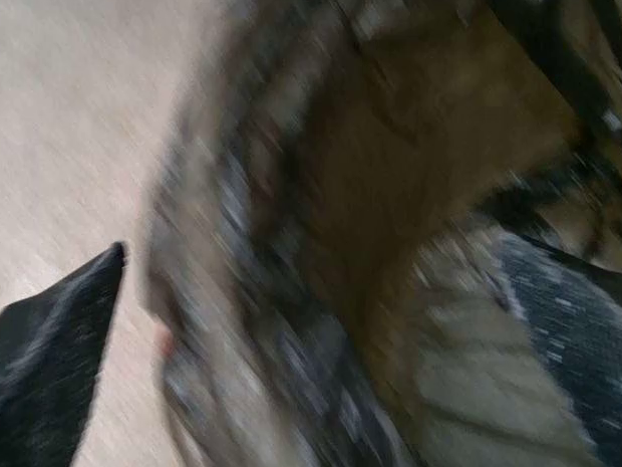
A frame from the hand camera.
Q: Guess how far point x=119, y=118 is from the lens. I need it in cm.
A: 44 centimetres
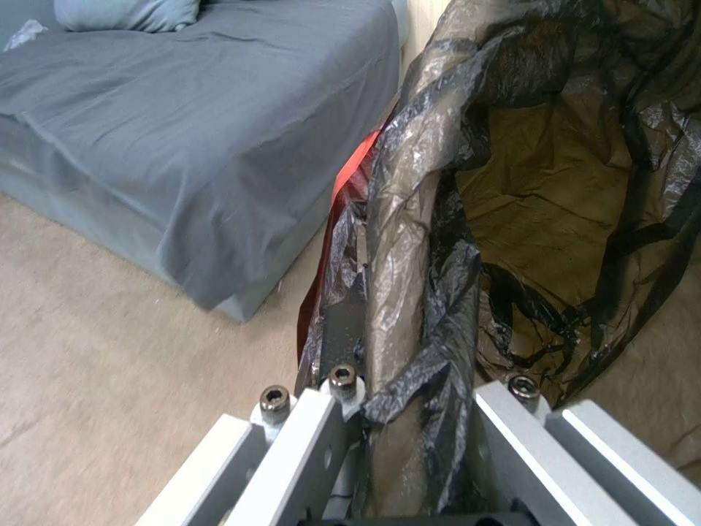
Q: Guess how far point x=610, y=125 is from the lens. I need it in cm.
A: 16 centimetres
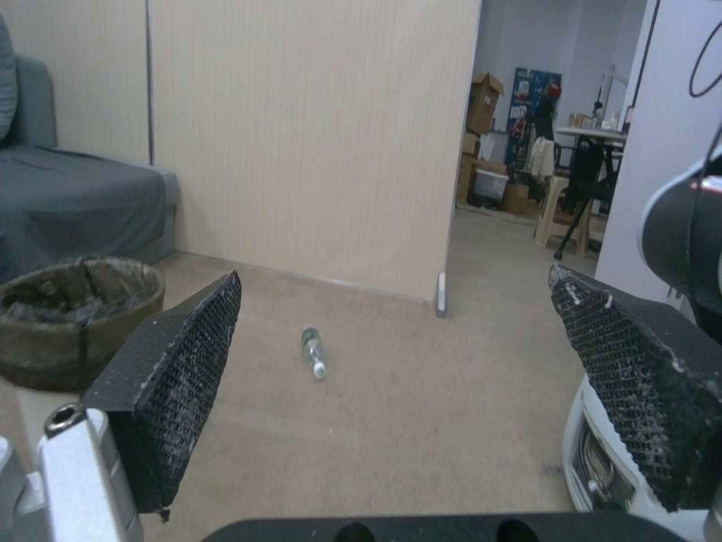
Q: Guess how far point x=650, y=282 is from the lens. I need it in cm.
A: 136 centimetres
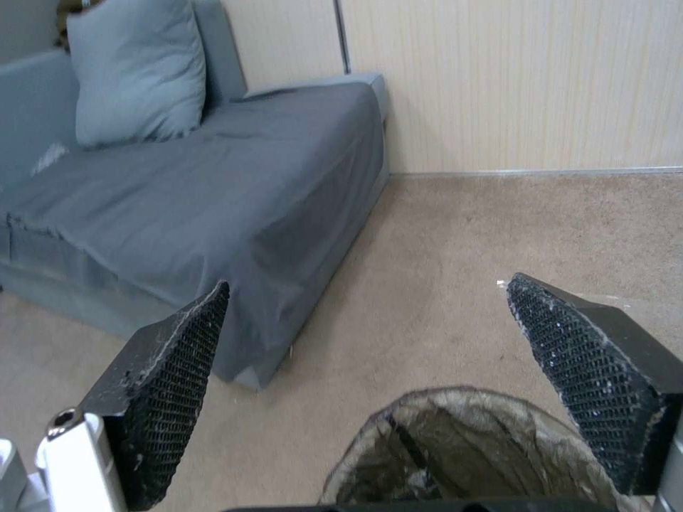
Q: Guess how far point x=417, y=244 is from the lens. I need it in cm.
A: 89 centimetres
